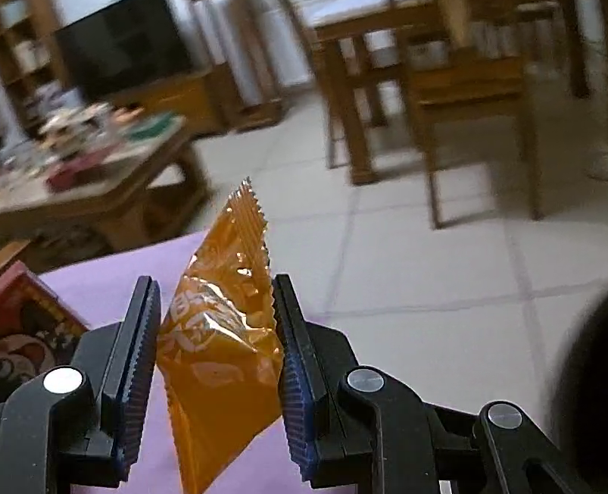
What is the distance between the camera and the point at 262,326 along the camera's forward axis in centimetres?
11.2

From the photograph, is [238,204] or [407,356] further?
[407,356]

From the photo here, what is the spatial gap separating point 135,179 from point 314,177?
3.172 ft

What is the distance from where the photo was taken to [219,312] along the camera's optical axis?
11.4 cm

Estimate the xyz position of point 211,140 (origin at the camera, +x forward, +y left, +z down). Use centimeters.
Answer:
(352.8, 70.9, -82.4)

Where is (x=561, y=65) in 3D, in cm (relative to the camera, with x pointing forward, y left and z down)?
(280.0, -190.1, -117.0)

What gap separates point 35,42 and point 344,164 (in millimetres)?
3361

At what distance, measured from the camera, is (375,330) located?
1.447m

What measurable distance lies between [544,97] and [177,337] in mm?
3003

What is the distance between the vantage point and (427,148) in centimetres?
172.7

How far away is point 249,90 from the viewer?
3659mm

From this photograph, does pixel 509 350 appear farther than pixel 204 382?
Yes

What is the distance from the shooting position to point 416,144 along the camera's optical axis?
2.490 meters

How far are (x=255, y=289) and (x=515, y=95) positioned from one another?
5.354 feet

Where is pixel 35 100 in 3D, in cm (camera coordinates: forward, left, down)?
(393.8, 264.1, -142.6)

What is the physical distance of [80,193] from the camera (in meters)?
1.866

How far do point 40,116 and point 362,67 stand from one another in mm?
3316

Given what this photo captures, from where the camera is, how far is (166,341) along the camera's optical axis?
4.27 inches

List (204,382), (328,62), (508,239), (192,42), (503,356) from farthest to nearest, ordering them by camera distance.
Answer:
(192,42) > (328,62) > (508,239) > (503,356) > (204,382)

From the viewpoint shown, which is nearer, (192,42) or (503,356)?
(503,356)

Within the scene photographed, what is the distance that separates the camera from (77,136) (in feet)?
7.553

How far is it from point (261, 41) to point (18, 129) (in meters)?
2.775

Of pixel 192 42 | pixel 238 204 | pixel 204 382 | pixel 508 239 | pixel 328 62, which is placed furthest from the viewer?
pixel 192 42
